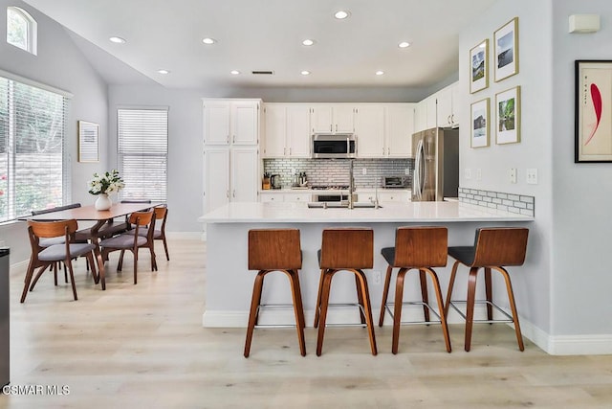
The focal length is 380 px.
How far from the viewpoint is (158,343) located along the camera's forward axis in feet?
8.66

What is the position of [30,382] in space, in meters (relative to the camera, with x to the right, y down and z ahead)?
(-1.56, 1.01, 2.13)

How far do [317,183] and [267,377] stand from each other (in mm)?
4655

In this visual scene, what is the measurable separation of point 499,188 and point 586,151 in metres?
0.68

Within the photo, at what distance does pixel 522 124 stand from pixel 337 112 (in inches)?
148

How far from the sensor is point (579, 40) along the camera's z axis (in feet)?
7.95

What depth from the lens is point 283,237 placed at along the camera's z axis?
2.40m

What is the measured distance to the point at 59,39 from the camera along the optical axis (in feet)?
18.1

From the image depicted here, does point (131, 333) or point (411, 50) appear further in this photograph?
point (411, 50)

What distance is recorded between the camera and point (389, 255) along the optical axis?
2.67 meters

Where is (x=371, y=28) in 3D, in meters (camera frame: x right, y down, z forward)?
(0.63, -1.70, 3.62)

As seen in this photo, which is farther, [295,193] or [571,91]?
[295,193]

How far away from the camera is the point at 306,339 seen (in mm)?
2693

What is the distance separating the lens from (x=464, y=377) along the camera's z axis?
2178mm

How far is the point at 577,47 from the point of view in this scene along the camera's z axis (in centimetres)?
242

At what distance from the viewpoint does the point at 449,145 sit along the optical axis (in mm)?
4539

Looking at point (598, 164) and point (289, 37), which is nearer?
point (598, 164)

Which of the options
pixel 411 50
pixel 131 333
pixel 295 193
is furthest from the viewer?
pixel 295 193

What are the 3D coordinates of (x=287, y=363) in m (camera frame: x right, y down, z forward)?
(-0.12, 0.99, 2.35)

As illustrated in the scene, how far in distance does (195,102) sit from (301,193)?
8.50ft

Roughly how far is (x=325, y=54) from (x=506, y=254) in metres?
3.12

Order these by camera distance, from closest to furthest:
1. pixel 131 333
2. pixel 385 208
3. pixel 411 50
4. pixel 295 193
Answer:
pixel 131 333
pixel 385 208
pixel 411 50
pixel 295 193

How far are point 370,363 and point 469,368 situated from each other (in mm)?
593
